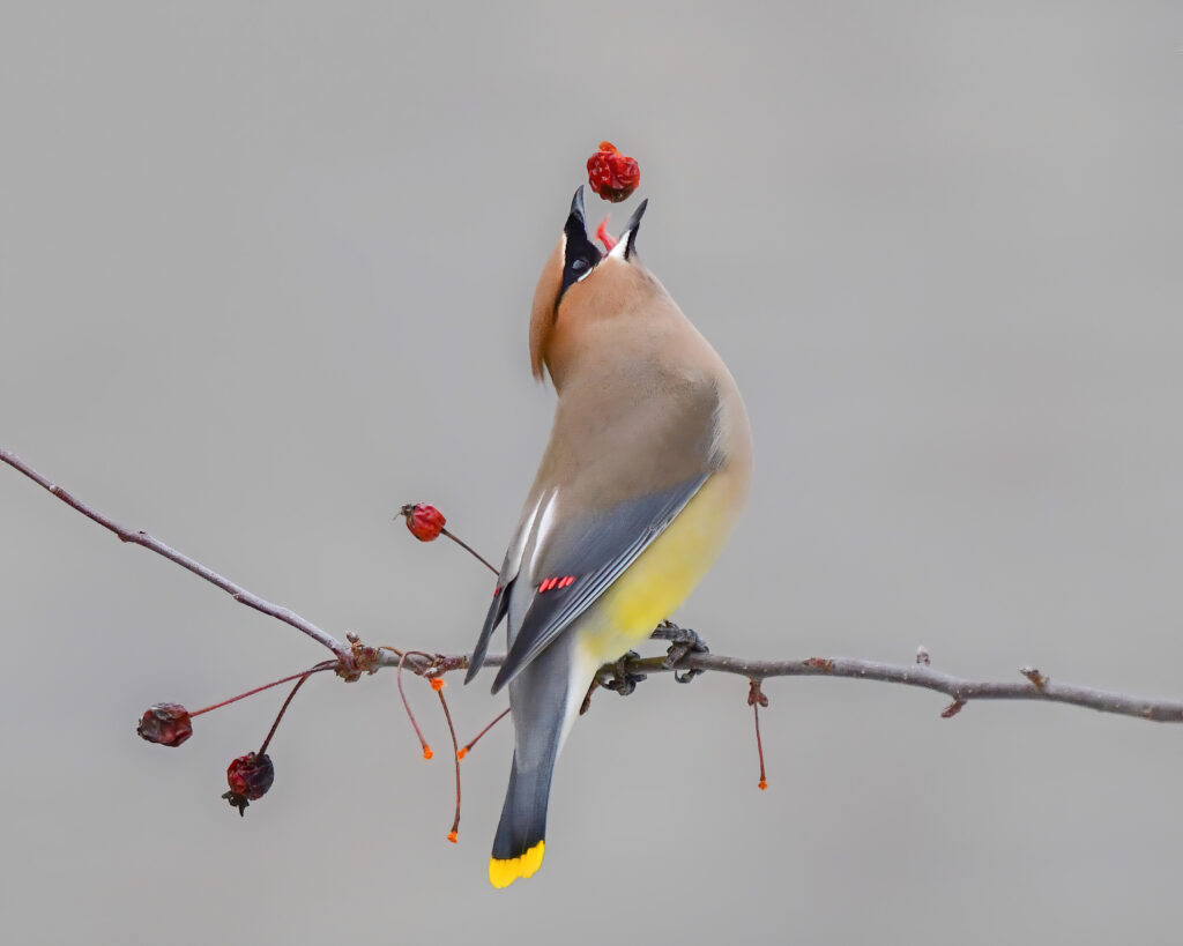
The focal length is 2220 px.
- Across, is the cedar waxwing bigger than 30 mm? Yes or no?
- yes
- Quick question, how long is the cedar waxwing, in mm?
- 161 mm
- camera to the berry stem at (456, 766) distance pls
(Unit: mm)
- 461 mm
- Estimate depth: the cedar waxwing. (Unit: mm)
- 514 mm
- The berry stem at (456, 766) — how long is it, in mm?
- 32 mm
